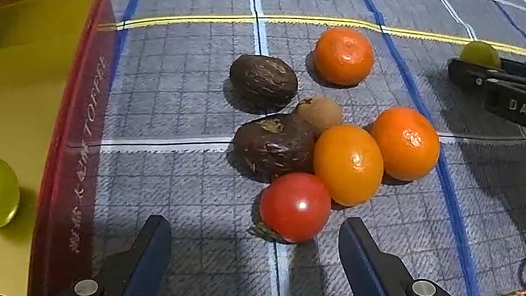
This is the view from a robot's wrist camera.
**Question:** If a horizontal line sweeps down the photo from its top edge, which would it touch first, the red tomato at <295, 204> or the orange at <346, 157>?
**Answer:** the orange

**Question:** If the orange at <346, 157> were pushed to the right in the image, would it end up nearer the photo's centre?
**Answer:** no

